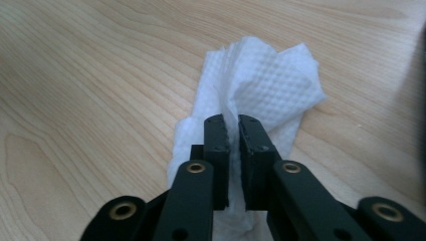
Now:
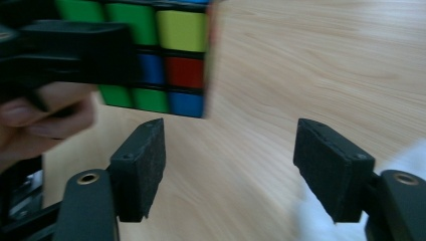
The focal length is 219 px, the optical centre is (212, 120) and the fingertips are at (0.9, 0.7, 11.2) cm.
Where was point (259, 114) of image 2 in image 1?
[135, 25]
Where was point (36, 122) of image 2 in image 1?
out of view
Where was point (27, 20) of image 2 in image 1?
out of view
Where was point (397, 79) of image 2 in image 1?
out of view
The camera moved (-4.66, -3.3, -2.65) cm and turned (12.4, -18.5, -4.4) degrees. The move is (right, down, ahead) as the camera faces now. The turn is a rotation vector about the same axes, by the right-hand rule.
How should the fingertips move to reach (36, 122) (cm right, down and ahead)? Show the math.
Same point in image 1: out of view, so can't triangulate
Depth ≈ 15.4 cm
Right of the camera = (x - centre x) * depth / focal length = (36 - 212) * 15.4 / 219 = -12.4 cm
Down from the camera = (y - centre y) * depth / focal length = (122 - 120) * 15.4 / 219 = 0.1 cm
From the fingertips = (right, down, depth) - fingertips = (-12.4, 0.1, 15.4) - (0.9, 0.7, 11.2) = (-13.3, -0.6, 4.2) cm
Between the fingers? no
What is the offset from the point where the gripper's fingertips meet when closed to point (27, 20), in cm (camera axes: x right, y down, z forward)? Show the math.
Same point in image 1: out of view, so can't triangulate
Depth ≈ 12.3 cm
Right of the camera = (x - centre x) * depth / focal length = (27 - 212) * 12.3 / 219 = -10.4 cm
Down from the camera = (y - centre y) * depth / focal length = (20 - 120) * 12.3 / 219 = -5.6 cm
From the fingertips = (right, down, depth) - fingertips = (-10.4, -5.6, 12.3) - (0.9, 0.7, 11.2) = (-11.3, -6.3, 1.1) cm
Between the fingers? no
